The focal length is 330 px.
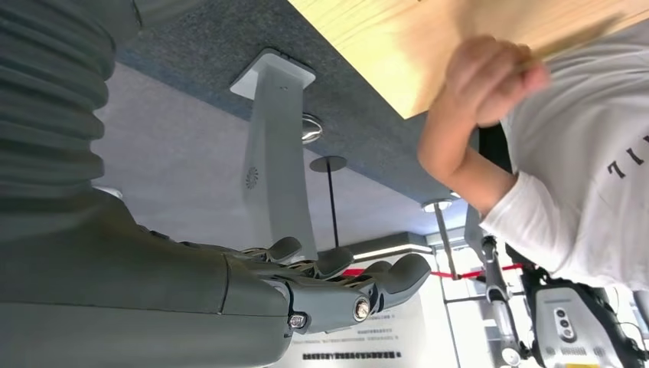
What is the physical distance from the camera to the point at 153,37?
133.6cm
